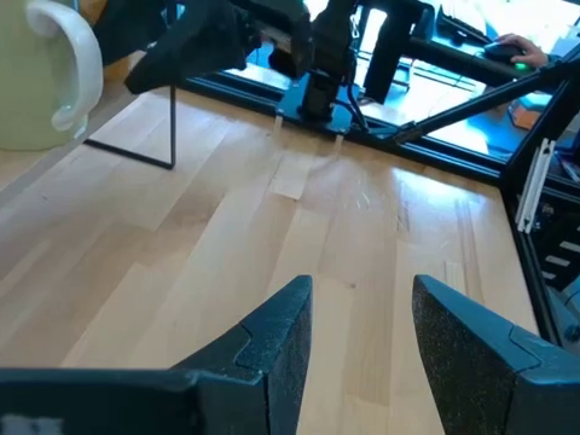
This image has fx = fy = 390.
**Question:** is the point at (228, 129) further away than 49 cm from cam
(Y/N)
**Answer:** Y

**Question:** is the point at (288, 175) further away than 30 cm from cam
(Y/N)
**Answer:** Y

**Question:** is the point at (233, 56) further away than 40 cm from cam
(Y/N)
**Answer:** N

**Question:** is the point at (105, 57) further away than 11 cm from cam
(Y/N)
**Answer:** Y

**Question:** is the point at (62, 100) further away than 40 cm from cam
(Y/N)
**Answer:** N

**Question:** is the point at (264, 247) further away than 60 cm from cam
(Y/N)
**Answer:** N

